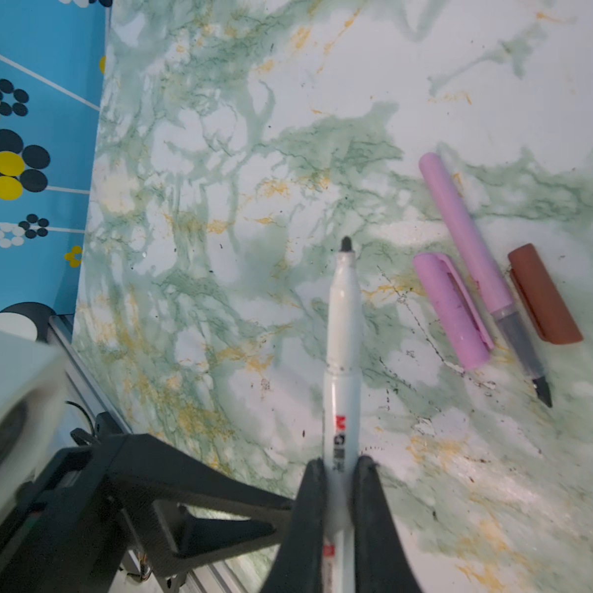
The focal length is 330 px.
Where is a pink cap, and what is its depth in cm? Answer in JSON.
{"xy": [459, 317], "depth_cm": 15.7}
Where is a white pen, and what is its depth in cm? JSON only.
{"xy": [344, 326], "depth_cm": 8.6}
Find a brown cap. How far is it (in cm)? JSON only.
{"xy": [551, 317], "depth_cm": 13.7}
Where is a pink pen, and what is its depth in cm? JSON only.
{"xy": [479, 262], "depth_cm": 15.7}
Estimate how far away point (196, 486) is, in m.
0.131
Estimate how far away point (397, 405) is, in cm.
18.7
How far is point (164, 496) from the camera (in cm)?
13.1
